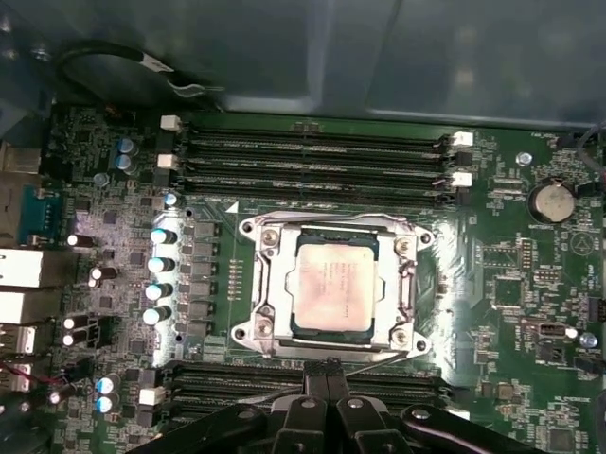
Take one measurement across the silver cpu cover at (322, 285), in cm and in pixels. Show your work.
Real size ≈ 8.3 cm
Endpoints: (253, 283), (413, 289)
Size in pixels = sqrt((413 - 253)^2 + (289 - 283)^2) = 160 px
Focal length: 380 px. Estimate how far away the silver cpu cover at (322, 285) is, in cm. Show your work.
Distance = focal length * real size / size in pixels = 380 * 8.3 / 160 = 19.7 cm
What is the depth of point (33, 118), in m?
0.188
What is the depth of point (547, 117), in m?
0.191
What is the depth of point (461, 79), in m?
0.160
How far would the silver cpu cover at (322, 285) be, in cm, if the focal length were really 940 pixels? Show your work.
Distance = focal length * real size / size in pixels = 940 * 8.3 / 160 = 48.8 cm
